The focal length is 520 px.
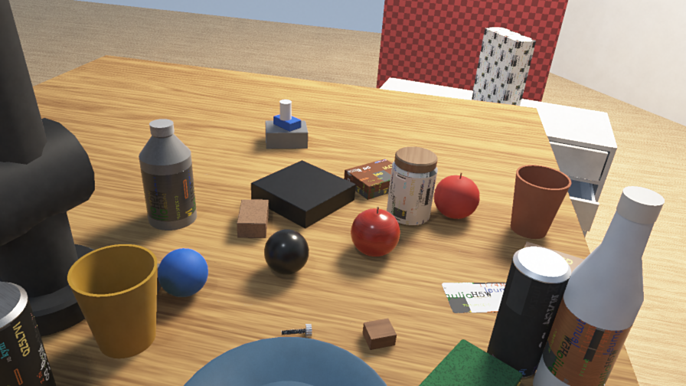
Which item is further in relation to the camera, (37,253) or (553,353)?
(37,253)

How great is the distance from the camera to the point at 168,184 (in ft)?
2.261

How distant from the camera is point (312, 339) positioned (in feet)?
1.770

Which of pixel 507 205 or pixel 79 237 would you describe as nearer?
pixel 79 237

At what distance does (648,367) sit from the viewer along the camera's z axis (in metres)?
1.433

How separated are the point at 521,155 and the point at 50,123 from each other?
2.675 ft

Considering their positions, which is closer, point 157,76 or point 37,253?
point 37,253

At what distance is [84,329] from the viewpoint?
0.557 m

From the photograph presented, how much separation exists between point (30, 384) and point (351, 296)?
0.338m

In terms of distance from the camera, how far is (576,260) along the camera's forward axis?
2.219ft

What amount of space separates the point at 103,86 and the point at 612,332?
1.166 meters

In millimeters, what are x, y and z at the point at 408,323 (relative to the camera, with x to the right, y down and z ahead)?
(75, 150, 594)

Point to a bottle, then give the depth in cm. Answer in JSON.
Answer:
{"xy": [601, 299], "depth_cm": 43.2}

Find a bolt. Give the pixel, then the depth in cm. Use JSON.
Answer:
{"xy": [299, 331], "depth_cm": 56.1}

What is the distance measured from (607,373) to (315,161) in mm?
594

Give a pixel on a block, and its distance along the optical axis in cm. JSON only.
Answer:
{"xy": [288, 124], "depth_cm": 95.8}

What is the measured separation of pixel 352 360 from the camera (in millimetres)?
520

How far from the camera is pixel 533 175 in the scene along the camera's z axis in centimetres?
77.6

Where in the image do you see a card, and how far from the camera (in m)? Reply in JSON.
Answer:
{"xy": [474, 296], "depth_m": 0.641}

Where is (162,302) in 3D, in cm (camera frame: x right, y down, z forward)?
(-21.0, 12.7, 60.0)

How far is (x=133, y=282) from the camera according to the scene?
55.3cm
